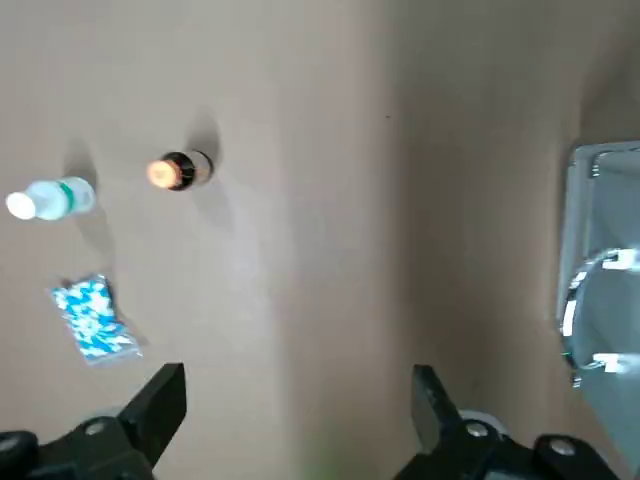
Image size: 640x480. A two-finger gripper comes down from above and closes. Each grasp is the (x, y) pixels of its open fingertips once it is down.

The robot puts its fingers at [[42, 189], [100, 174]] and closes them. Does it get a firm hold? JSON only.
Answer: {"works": false, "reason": "finger_hits_object"}

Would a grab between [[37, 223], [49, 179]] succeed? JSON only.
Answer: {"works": true}

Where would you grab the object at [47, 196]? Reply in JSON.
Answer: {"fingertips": [[14, 180], [70, 222]]}

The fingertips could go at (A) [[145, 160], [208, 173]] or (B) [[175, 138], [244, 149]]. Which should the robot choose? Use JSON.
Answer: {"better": "A", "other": "misses"}

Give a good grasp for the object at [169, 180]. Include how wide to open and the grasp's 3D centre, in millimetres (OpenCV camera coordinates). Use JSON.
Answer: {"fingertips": [[156, 190], [185, 142]], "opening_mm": 66, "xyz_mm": [-172, -90, 438]}

